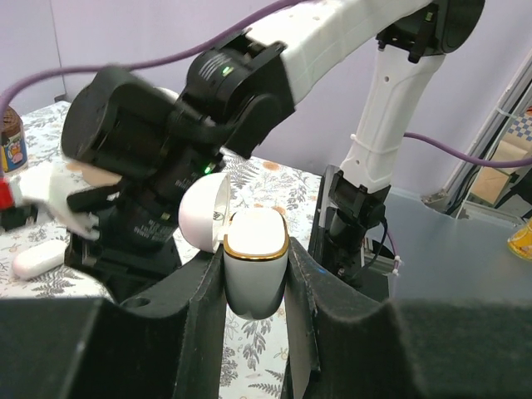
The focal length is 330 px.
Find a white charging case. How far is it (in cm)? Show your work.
Pixel: (253, 234)
Opposite edges: (201, 179), (281, 299)
Size in pixels = √((281 − 201)² + (299 − 179)²) = 144 px
Physical size ≈ 5.0 cm
Depth = focal length × physical size / size in pixels = 330 × 5.0 / 144 = 11.5 cm
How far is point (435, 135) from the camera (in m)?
0.73
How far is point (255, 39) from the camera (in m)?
0.26
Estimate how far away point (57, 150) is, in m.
0.66
